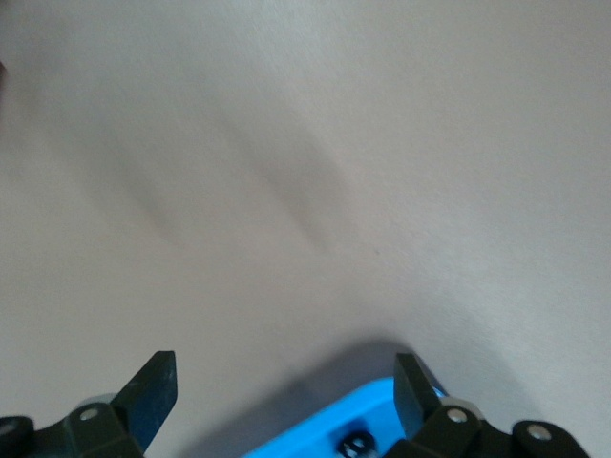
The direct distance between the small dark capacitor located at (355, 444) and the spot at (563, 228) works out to 19.9 centimetres.
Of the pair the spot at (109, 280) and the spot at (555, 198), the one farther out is the spot at (109, 280).
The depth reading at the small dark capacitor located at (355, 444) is 25.9 centimetres.
